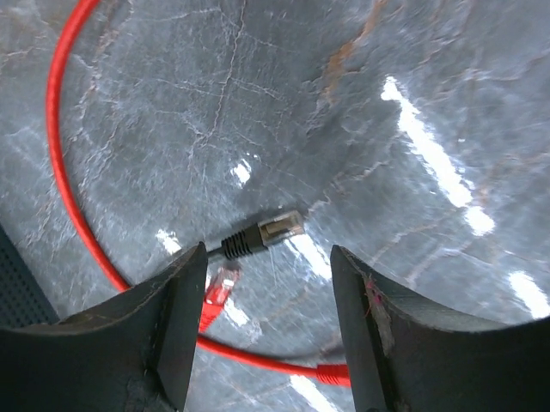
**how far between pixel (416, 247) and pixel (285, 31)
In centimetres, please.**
Just about 11.8 cm.

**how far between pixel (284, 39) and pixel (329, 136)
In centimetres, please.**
Just about 4.6 cm.

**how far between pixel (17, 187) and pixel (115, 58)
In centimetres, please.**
Just about 10.7 cm.

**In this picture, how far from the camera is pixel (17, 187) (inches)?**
The depth is 7.9 in.

